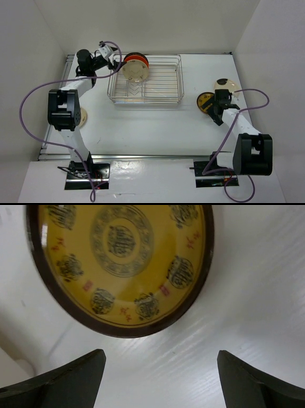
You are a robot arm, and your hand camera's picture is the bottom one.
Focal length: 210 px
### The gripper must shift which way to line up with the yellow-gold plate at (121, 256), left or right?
left

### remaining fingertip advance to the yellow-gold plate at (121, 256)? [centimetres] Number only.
7.2

